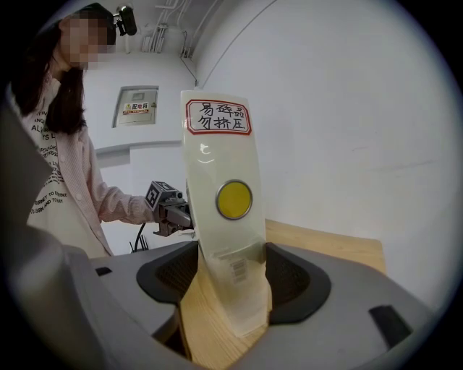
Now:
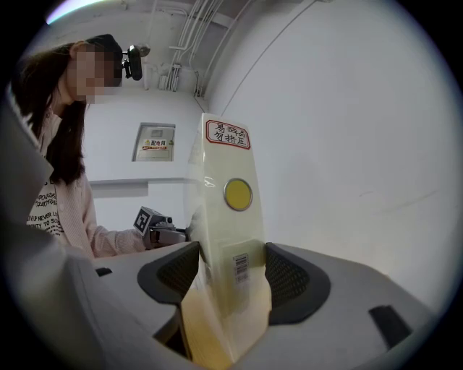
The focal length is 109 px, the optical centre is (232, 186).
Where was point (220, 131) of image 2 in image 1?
moved
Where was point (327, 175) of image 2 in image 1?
[319, 128]
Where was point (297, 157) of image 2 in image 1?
[288, 110]
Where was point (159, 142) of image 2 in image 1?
[141, 105]
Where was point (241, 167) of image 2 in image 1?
moved
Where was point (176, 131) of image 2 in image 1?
[159, 93]
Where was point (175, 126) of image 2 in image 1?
[158, 87]
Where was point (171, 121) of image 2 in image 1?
[154, 82]
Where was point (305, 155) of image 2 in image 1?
[297, 108]
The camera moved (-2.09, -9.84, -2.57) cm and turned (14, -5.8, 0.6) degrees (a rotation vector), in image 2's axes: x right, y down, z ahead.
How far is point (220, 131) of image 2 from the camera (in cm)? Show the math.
Match in image 1: it moved, so can't triangulate
Depth by eye ~ 9.4 cm
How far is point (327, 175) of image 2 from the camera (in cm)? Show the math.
Match in image 1: (319, 128)
Lens distortion: too large to triangulate
Depth by eye ~ 35.3 cm
